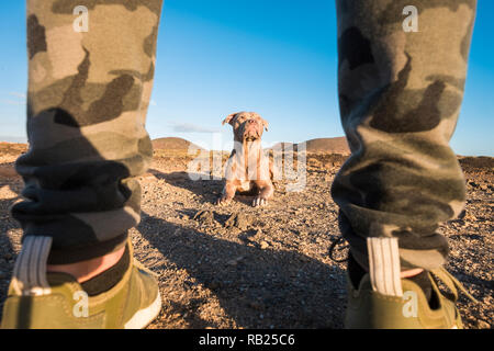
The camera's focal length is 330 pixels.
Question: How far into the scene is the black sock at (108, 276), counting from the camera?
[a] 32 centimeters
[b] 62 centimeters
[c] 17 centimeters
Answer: a

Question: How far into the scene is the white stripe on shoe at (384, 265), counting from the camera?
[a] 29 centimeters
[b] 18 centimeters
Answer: a

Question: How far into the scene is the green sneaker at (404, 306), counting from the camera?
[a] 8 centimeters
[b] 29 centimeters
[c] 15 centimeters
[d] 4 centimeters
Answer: b

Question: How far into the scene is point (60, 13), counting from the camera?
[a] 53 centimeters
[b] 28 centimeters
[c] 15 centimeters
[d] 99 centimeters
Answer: b

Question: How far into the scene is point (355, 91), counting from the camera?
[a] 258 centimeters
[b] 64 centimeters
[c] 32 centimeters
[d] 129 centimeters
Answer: c

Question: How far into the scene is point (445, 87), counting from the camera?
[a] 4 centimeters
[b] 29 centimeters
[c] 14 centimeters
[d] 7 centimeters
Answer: b

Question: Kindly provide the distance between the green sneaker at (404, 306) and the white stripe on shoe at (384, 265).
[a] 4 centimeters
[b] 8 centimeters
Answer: a

